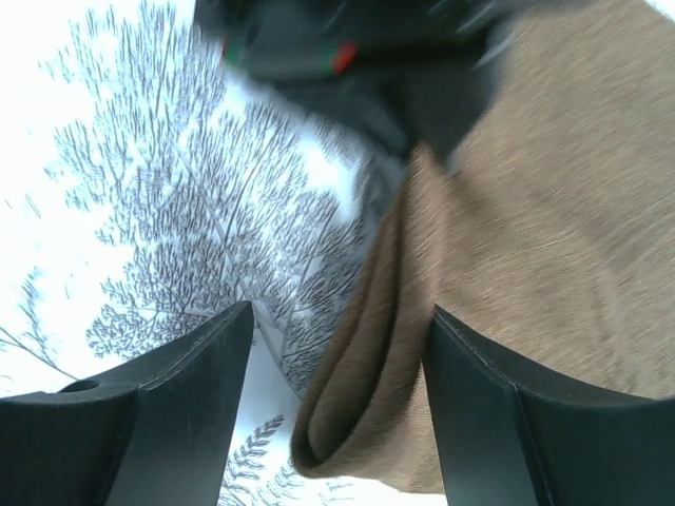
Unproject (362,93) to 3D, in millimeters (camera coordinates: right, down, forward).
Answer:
(6, -41, 102)

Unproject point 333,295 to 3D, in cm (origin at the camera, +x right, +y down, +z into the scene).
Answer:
(-0.2, 1.5, 16.4)

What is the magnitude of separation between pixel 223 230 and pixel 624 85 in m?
0.18

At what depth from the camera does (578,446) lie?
0.05m

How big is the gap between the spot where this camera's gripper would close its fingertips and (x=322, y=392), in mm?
31

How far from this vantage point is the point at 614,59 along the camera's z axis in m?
0.18

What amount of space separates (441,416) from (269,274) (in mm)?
79

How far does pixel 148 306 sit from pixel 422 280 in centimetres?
9.8

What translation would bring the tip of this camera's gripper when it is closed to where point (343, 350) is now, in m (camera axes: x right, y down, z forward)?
(0.003, 0.016, 0.006)

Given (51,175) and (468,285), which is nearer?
(51,175)

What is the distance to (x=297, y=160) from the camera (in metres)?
0.16

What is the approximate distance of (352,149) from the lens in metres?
0.16

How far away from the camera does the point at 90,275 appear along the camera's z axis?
144mm

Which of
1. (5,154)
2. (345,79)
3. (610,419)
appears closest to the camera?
(610,419)

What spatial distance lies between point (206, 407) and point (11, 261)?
0.09 metres

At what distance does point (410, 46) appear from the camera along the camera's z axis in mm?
82

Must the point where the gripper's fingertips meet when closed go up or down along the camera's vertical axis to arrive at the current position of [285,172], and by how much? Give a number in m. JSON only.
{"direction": "up", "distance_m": 0.051}

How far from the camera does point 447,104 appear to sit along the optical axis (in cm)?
9.8

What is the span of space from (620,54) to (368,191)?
129 mm

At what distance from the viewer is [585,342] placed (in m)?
0.19

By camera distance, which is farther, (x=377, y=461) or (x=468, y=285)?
(x=468, y=285)

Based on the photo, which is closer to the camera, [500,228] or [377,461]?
[377,461]

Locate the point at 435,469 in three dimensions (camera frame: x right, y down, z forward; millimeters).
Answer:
(41, 90, 175)

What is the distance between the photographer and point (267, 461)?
0.536 feet

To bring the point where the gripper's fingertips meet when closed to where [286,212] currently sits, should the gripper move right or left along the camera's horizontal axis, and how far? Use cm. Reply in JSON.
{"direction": "left", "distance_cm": 1.8}

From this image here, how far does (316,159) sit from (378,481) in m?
0.13

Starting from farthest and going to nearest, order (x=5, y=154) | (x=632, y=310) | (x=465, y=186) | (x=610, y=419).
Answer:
1. (x=632, y=310)
2. (x=465, y=186)
3. (x=5, y=154)
4. (x=610, y=419)
